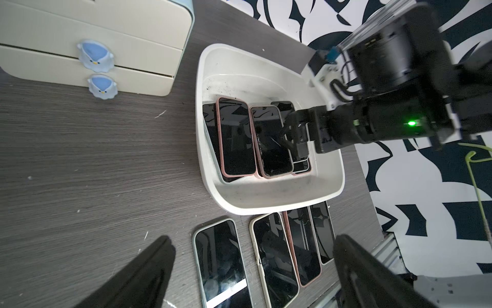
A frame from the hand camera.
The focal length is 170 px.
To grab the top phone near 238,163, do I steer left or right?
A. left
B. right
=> A
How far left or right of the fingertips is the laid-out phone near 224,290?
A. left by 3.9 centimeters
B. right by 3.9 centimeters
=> A
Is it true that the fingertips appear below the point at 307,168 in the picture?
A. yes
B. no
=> A
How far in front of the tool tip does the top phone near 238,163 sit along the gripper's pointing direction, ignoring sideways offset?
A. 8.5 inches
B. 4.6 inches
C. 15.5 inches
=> A
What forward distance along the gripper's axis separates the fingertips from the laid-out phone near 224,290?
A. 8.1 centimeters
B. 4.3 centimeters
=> A
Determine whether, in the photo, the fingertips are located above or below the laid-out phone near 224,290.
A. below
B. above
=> B
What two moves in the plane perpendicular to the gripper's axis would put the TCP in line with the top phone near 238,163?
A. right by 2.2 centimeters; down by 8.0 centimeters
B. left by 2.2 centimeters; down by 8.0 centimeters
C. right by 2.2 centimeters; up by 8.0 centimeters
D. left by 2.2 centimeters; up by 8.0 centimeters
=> B
